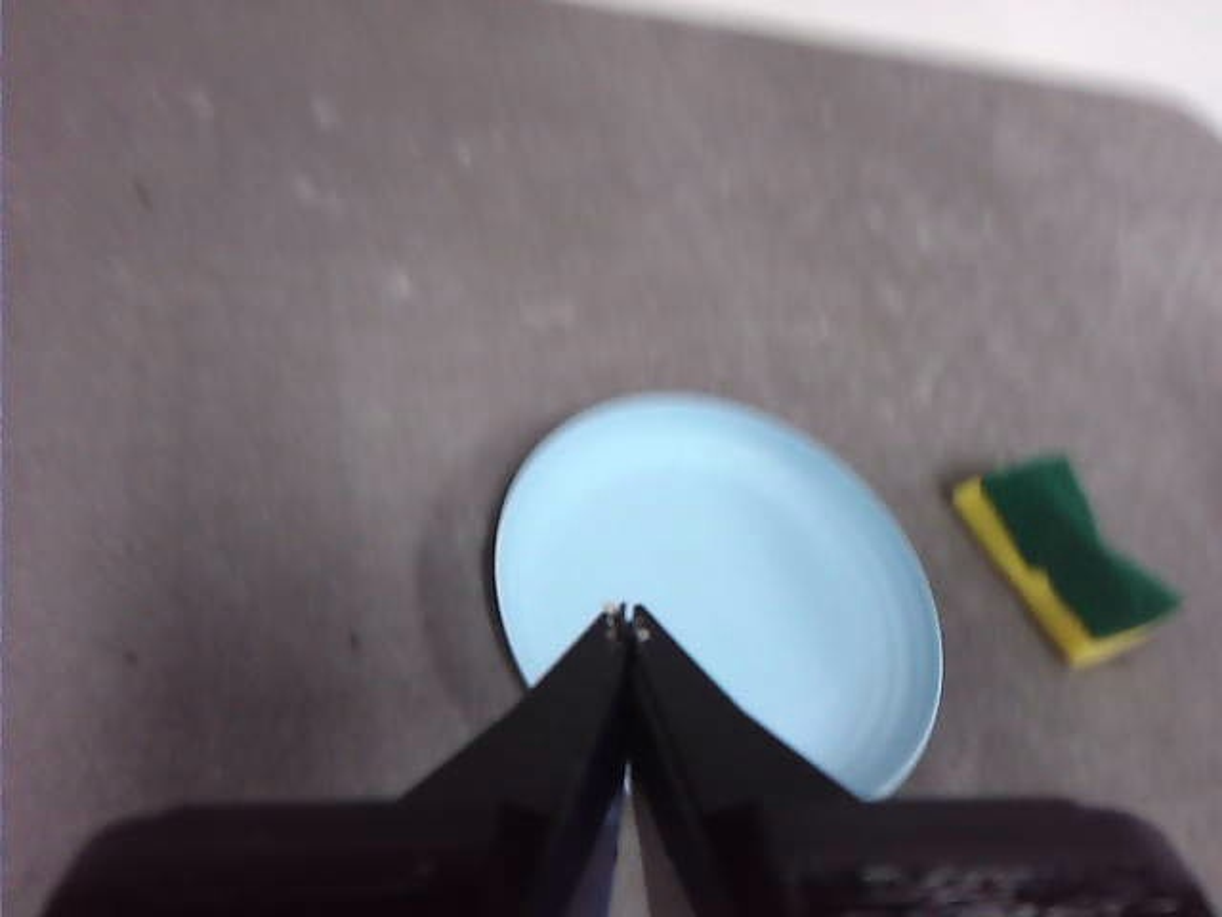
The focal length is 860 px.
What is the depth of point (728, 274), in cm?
53.8
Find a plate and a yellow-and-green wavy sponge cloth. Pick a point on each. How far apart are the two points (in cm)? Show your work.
Plate: pixel (690, 507), depth ≈ 41.8 cm
Yellow-and-green wavy sponge cloth: pixel (1093, 600), depth ≈ 42.2 cm
Difference across the image ≈ 20.0 cm
Depth difference = 42.2 − 41.8 = 0.4 cm
Distance = √(difference across the image² + depth difference²) = √(20.0² + 0.4²) = 20.0 cm
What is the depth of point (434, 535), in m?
0.371
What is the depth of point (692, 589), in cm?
39.2
